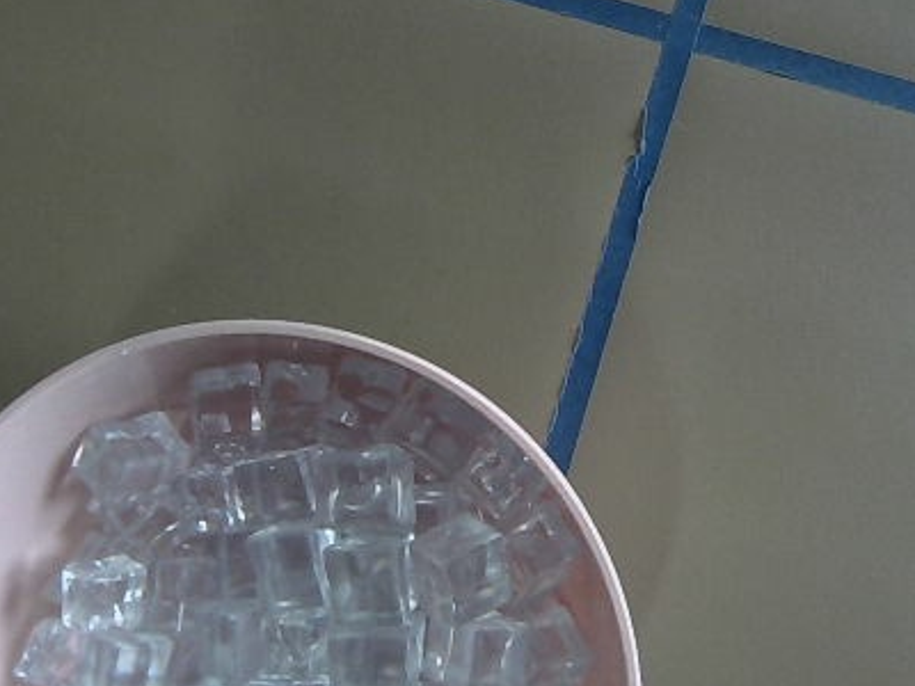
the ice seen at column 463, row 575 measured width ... 2.6cm.
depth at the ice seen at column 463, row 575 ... 31.2cm.
